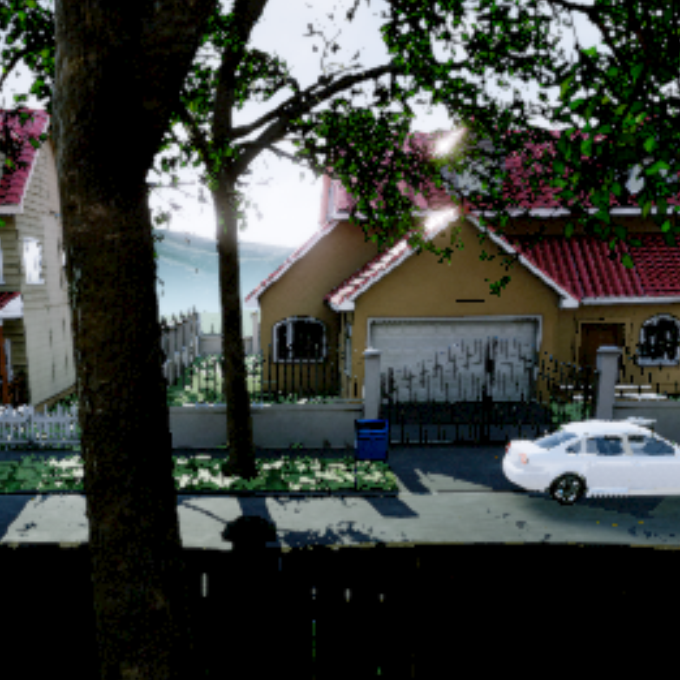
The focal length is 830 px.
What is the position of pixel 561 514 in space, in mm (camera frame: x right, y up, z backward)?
(4173, -3455, -16149)

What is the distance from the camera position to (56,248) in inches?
1168

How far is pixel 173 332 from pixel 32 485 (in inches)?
682

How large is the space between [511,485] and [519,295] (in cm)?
912

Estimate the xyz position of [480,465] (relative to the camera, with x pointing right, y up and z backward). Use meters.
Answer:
(3.26, -3.11, -20.00)

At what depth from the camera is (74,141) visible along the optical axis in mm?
4262

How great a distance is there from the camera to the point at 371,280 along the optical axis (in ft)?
84.0

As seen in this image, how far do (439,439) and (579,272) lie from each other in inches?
455

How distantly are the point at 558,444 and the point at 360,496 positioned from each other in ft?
13.7

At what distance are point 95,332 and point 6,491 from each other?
48.0 ft

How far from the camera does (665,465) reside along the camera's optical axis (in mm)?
17020

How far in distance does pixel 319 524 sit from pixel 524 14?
1354 cm

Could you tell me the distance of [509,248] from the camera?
2587 centimetres

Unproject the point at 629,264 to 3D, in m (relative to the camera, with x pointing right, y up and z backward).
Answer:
(2.38, 0.52, -7.67)

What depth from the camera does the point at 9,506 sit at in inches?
629

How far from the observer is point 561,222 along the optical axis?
32369 millimetres

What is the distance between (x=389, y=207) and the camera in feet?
54.8

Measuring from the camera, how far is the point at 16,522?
1487 centimetres
